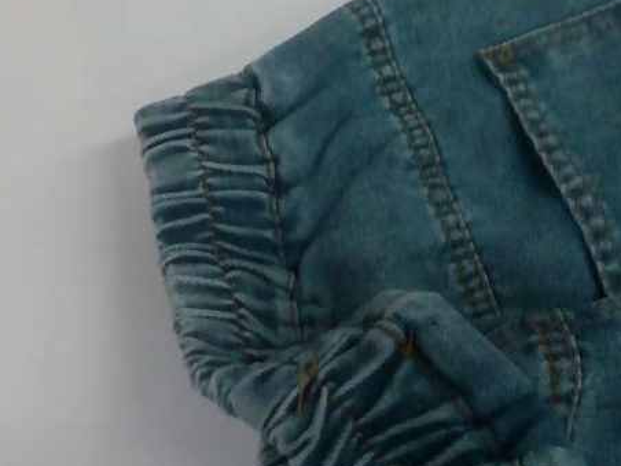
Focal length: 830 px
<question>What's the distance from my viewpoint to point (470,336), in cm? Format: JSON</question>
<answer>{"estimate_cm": 21.3}</answer>
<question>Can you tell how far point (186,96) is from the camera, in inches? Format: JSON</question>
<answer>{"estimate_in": 10.8}</answer>
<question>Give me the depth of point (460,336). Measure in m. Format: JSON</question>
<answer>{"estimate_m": 0.212}</answer>
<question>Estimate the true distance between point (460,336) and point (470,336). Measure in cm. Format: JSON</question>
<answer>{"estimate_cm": 0.3}</answer>
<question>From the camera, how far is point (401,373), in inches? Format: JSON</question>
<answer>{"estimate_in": 8.2}</answer>
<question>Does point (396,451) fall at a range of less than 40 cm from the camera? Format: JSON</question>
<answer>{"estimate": true}</answer>
